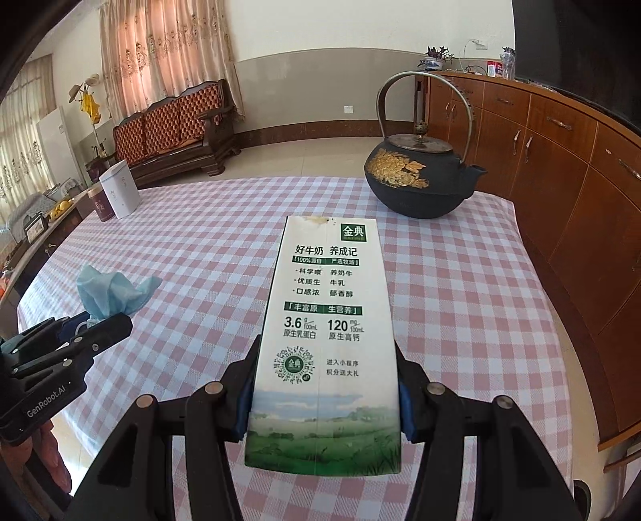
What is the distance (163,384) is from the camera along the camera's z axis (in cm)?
16.8

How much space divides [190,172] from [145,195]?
1.718m

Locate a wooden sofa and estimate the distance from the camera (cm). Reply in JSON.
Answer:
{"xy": [176, 124], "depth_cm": 178.9}

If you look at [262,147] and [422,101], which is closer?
[422,101]

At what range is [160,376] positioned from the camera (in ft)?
0.570

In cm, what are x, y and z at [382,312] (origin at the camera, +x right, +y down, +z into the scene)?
(2.4, 1.5, 9.9)

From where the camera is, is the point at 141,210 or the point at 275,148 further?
the point at 275,148

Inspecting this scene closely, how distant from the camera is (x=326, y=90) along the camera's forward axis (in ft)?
6.057

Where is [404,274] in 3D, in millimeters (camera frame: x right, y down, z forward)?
(80, -2, 236)

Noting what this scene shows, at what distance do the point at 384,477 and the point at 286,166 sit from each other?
1.852 meters

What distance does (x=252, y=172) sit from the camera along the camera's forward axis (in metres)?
1.669

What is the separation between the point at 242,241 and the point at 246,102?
2.405m

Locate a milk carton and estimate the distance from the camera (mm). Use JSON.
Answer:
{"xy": [327, 316], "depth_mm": 99}

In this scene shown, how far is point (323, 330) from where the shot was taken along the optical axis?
95 mm

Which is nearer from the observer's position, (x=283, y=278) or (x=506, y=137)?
(x=283, y=278)

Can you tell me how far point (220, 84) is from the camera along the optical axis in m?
1.637

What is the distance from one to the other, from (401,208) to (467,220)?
4.12 inches

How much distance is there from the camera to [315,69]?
168.0 cm

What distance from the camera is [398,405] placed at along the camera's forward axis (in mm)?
74

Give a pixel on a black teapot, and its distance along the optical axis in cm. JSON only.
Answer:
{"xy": [421, 176], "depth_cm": 24.2}
